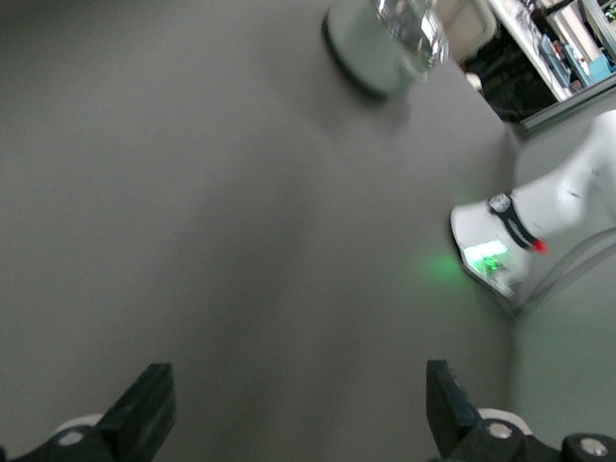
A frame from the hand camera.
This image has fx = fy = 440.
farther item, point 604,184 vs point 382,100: Point 382,100
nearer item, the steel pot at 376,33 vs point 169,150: Point 169,150
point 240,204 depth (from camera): 60.4 cm
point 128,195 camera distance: 50.9 cm
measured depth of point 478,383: 78.3 cm
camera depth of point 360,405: 60.0 cm
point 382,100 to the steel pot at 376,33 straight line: 17.2 cm
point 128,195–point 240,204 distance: 14.8 cm
